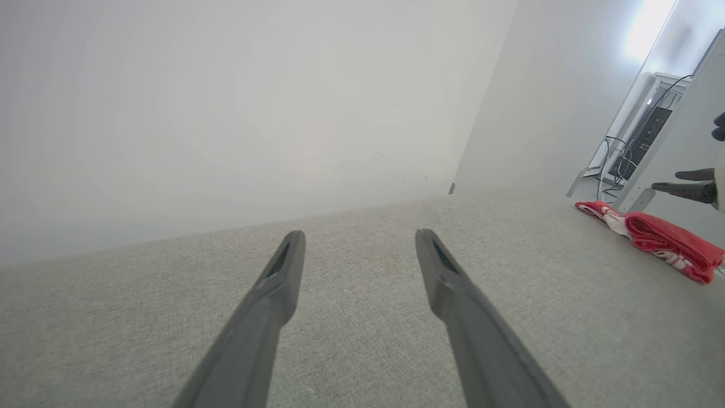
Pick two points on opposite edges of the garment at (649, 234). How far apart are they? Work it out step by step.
Physical size ≈ 5.1 cm
Edges: (641, 250), (658, 218)
Size in pixels = sqrt((658 - 641)^2 + (250 - 218)^2) = 36 px
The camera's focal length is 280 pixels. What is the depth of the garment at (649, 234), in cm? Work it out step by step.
Depth = focal length * physical size / size in pixels = 280 * 5.1 / 36 = 39.7 cm
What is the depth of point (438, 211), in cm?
38.0
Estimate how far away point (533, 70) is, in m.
0.689
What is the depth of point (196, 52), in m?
0.320
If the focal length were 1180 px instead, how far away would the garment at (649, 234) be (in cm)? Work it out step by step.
Depth = focal length * physical size / size in pixels = 1180 * 5.1 / 36 = 167.2 cm
